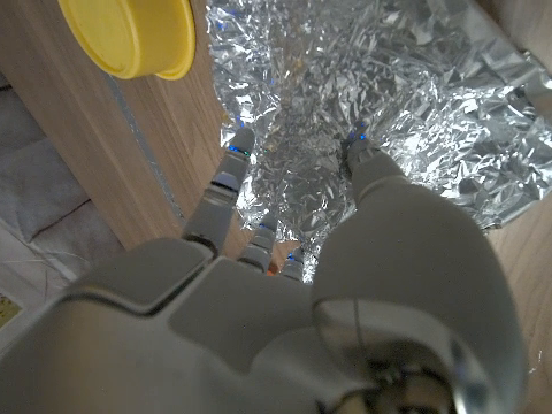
Input: Let me know the depth of the spot at pixel column 551, row 286. Measure in inches. Roughly is fine. Use a full sentence.
Output: The spot at pixel column 551, row 286 has a depth from the camera of 6 inches.
Input: Give me the depth of the yellow cup at pixel column 129, row 37. Measure in inches. Roughly is fine. Use a full sentence.
Output: The scene depth at the yellow cup at pixel column 129, row 37 is 7 inches.
Input: Tell me which of the spot at pixel column 85, row 129 and the spot at pixel column 116, row 102 sits nearer to the lens. Use a full sentence.
Output: For the spot at pixel column 85, row 129 versus the spot at pixel column 116, row 102, closer to the camera is the spot at pixel column 116, row 102.
Input: Estimate the distance between the camera and the spot at pixel column 182, row 41. Measure in inches. Roughly is fine. Use a full sentence.
Output: The spot at pixel column 182, row 41 has a depth from the camera of 8 inches.
Input: Distance of the spot at pixel column 541, row 202 from the lens (inches)? Roughly is fine. Use a full sentence.
Output: The estimated depth of the spot at pixel column 541, row 202 from the camera is 5 inches.
Input: How far is the spot at pixel column 18, row 286 from where the picture was taken (inches)? Roughly is fine. Use a full sentence.
Output: The distance between the lens and the spot at pixel column 18, row 286 is 18 inches.
